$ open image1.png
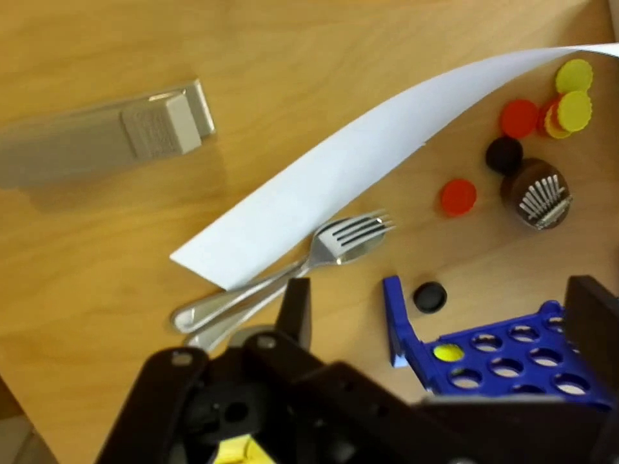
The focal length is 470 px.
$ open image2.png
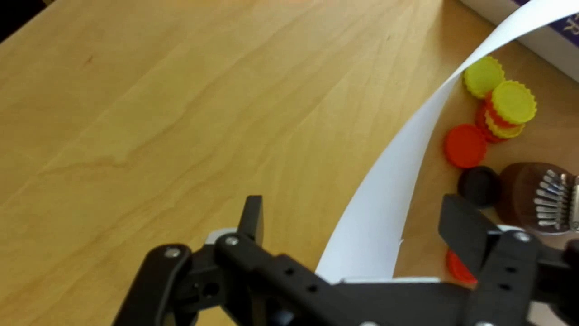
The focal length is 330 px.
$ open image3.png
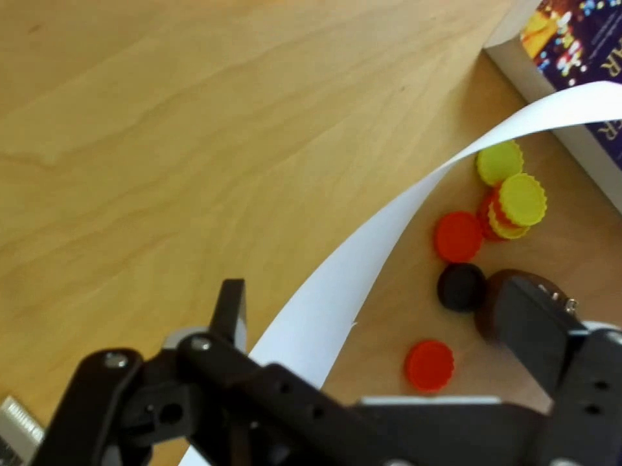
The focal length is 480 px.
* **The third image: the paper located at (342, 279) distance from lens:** 25.3 cm
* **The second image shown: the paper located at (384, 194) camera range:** 20.4 cm
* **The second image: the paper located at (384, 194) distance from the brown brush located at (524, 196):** 10.7 cm
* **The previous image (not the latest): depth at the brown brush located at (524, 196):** 22.9 cm
